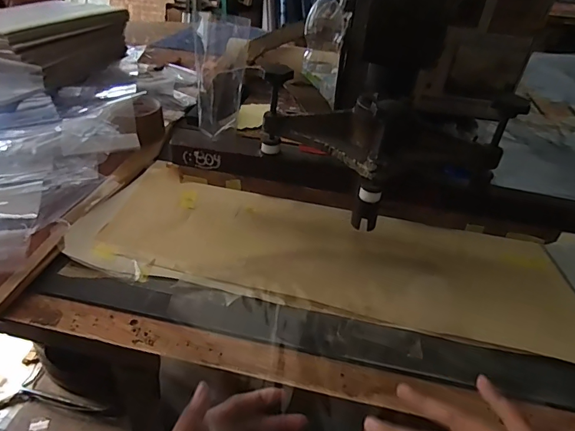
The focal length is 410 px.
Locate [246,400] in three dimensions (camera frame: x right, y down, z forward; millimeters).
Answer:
(-34, 151, 342)

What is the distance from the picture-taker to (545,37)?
1973 mm

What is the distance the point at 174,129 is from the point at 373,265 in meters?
0.46

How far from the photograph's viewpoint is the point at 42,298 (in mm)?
409

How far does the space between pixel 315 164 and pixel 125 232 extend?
24.0 cm

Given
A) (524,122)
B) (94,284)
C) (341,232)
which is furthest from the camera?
(524,122)

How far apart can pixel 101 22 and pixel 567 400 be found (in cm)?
104.5

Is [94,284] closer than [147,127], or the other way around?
[94,284]

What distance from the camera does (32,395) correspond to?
1.20 metres

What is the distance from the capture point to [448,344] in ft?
1.31

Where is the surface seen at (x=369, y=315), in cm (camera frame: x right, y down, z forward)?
(8.0, 9.9, 41.6)

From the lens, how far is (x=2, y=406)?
1.18 m

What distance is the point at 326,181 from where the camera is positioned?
0.51 metres

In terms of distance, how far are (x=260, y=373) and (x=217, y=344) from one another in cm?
4.8

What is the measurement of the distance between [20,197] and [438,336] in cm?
48.4

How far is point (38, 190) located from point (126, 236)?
4.89 inches

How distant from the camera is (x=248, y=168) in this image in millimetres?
504

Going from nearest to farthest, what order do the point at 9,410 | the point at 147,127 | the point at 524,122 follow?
the point at 147,127, the point at 524,122, the point at 9,410

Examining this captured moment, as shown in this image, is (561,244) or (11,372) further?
(11,372)

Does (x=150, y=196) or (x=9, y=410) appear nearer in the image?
(x=150, y=196)

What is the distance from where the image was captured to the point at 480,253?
495mm

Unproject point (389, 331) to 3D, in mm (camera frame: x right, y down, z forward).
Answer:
(97, 111, 405)

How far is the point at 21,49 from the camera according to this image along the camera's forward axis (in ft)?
2.47
